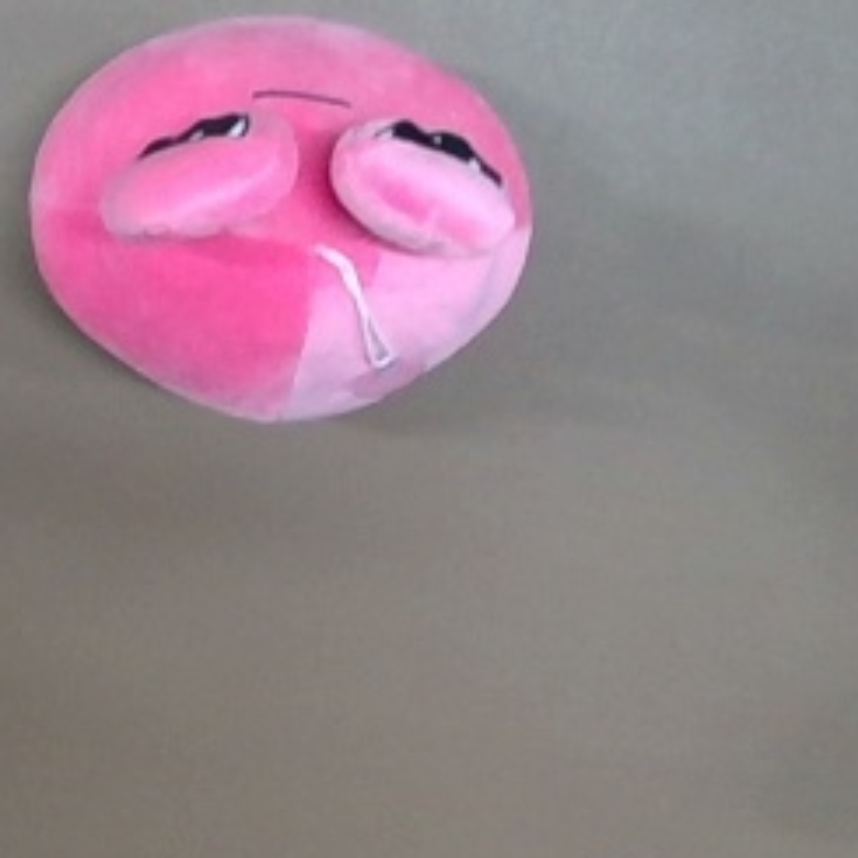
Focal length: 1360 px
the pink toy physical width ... 19.0 cm
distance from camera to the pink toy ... 46.3 cm
